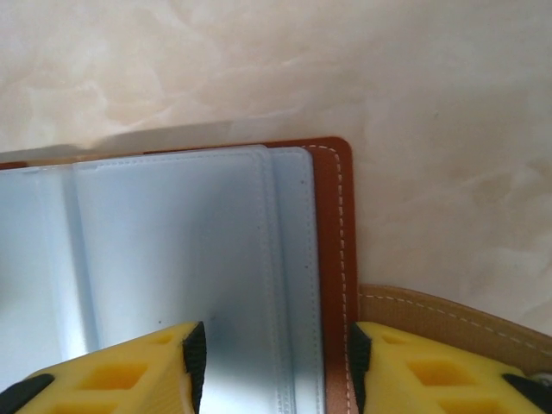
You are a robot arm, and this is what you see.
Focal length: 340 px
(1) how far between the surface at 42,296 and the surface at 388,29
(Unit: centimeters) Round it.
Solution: 13 cm
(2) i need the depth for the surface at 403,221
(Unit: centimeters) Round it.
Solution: 9 cm
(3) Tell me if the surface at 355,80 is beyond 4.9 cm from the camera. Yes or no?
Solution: yes
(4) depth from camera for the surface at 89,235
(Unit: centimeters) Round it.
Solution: 10 cm
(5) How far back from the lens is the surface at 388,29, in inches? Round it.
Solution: 3 in
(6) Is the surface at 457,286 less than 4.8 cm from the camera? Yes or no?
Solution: no
